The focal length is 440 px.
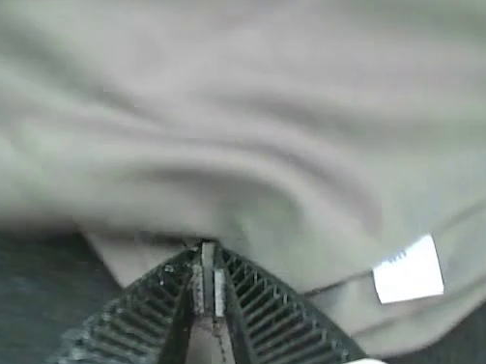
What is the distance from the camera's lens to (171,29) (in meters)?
0.156

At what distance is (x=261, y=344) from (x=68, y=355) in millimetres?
42

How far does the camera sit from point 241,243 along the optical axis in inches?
6.23

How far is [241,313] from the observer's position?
0.112 metres

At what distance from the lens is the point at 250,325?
107 millimetres

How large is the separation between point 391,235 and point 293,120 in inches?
2.18

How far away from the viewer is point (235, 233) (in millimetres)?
158

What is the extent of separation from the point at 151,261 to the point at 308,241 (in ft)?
0.187

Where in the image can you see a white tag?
(411,269)

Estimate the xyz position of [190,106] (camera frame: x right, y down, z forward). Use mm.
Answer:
(-18, -27, 154)

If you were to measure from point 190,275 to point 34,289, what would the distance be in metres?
0.067

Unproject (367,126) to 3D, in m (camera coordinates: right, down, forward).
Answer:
(0.046, -0.021, 0.161)

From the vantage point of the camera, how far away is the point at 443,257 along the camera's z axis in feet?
0.536

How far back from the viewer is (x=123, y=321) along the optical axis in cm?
10.6

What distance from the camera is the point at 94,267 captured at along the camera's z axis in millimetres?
166
